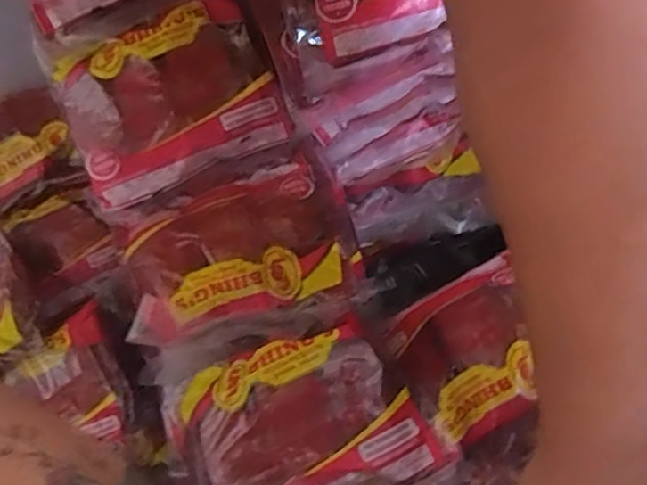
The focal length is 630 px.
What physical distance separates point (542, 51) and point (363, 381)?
19.8 centimetres

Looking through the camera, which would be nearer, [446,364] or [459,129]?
[446,364]

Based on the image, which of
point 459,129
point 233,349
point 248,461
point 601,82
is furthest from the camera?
point 459,129

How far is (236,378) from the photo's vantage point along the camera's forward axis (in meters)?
0.35

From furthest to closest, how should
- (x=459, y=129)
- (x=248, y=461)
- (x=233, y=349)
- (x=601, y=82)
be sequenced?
(x=459, y=129) > (x=233, y=349) > (x=248, y=461) > (x=601, y=82)

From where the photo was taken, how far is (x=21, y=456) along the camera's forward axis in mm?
212

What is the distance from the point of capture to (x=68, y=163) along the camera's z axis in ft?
1.67

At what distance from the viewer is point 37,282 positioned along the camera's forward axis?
478 millimetres

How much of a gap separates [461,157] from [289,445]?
270 millimetres

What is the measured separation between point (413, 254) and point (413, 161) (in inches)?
5.85

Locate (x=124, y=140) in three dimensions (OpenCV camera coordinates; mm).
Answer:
(-116, -59, 388)

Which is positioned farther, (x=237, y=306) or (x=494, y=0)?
(x=237, y=306)

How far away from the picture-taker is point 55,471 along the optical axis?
0.22 metres

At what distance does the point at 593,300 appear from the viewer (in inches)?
8.92

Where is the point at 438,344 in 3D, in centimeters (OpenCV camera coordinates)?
(6.7, 6.0, 35.9)

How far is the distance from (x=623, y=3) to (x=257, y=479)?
26.9cm

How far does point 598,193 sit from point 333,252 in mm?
182

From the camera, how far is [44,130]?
19.61 inches

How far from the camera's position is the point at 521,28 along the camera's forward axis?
200mm

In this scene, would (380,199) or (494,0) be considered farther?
(380,199)

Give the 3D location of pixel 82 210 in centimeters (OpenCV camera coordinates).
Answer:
(-17.7, -2.2, 49.1)

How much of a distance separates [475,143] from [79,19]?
0.27 metres

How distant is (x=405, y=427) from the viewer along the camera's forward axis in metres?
0.33
